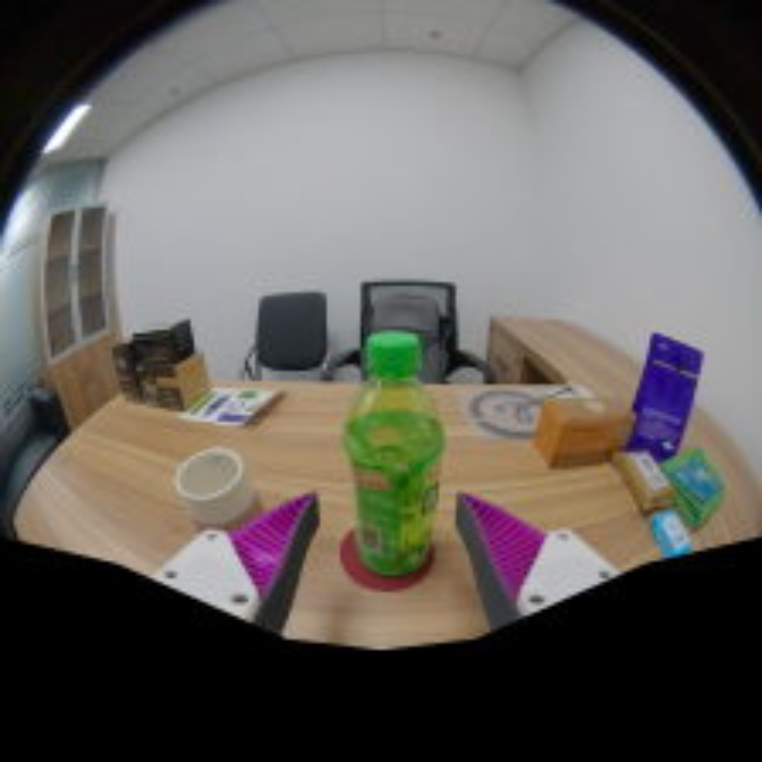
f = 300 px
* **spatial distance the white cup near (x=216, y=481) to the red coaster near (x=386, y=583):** 202 mm
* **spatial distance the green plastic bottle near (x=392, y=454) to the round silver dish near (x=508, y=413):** 402 mm
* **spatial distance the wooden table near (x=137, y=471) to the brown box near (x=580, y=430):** 634 mm
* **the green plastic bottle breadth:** 51 mm
